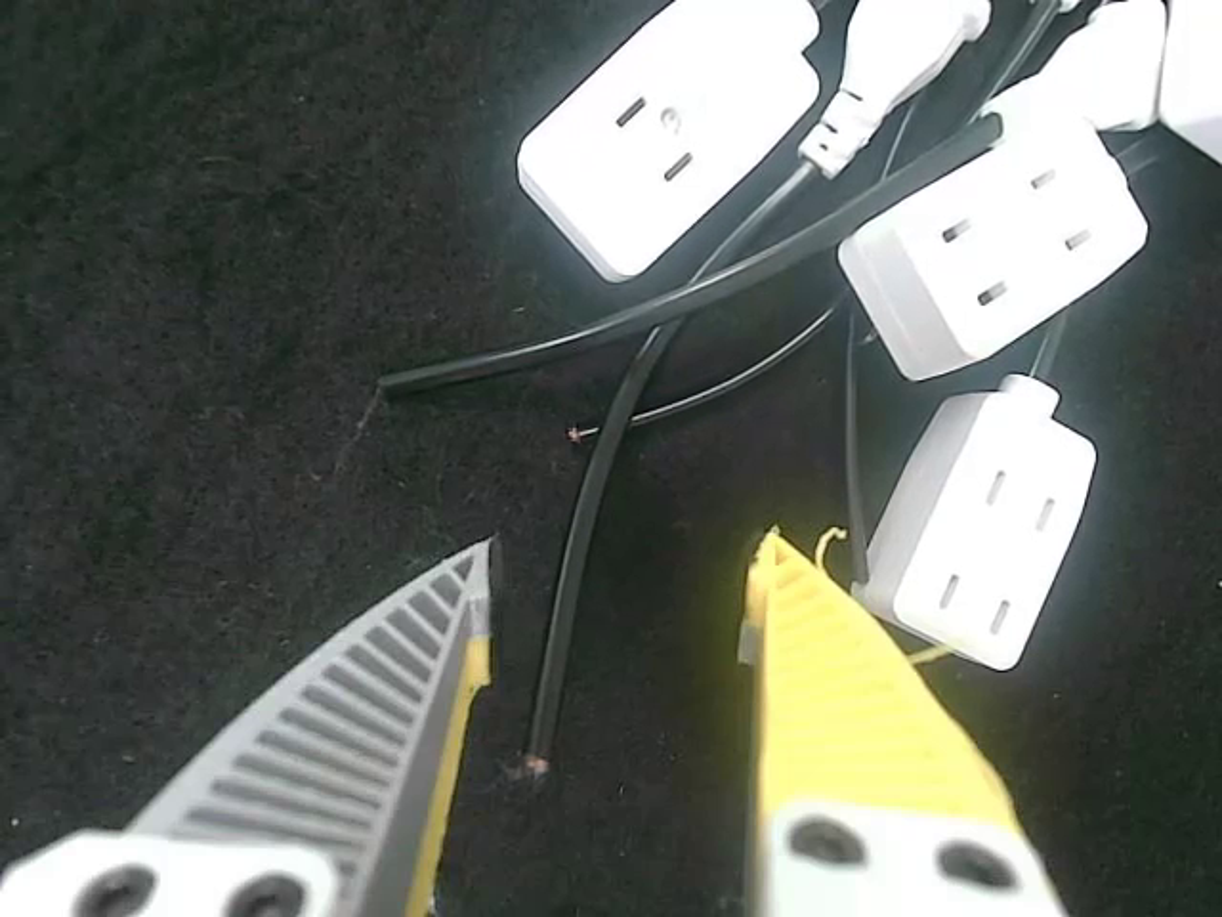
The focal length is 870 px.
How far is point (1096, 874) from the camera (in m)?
0.193
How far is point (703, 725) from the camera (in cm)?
17.7
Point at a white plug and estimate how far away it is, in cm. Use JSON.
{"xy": [898, 42], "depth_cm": 15.7}
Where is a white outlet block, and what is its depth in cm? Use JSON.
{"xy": [978, 522], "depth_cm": 15.8}
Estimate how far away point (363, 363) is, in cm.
16.1
